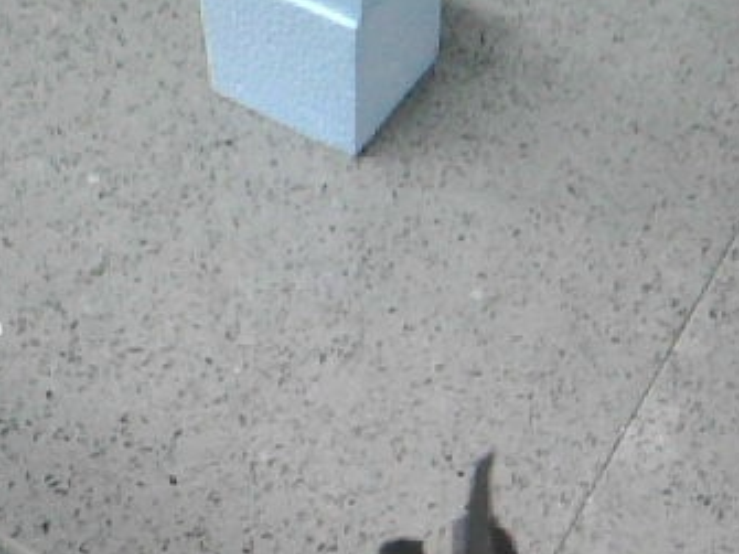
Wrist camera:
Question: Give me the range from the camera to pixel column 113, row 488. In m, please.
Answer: 0.306 m, roughly.

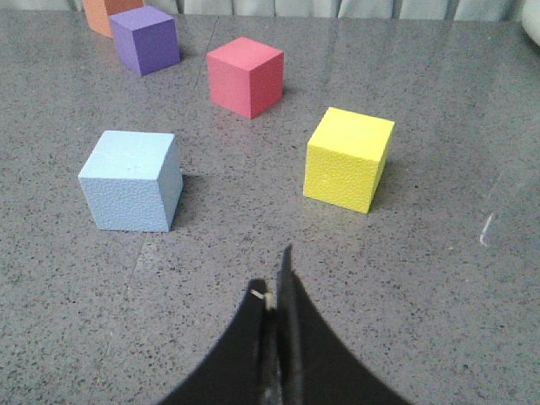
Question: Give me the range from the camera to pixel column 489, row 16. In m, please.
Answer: 0.689 m, roughly.

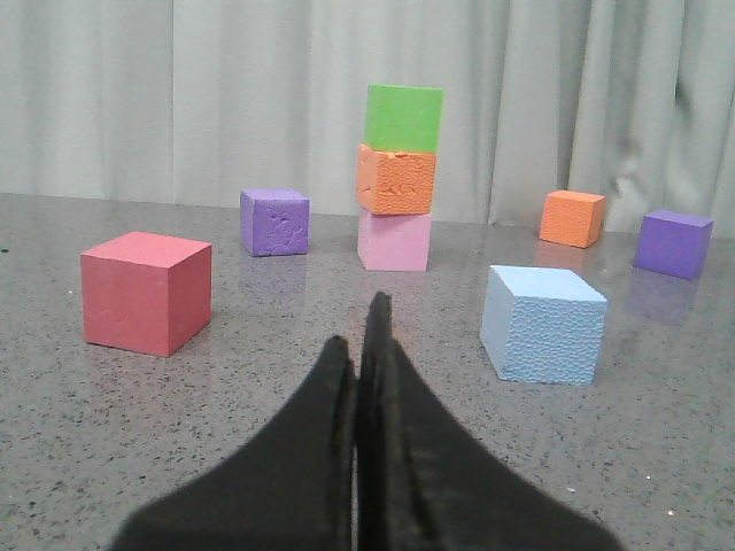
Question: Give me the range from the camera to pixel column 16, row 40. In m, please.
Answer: 0.713 m, roughly.

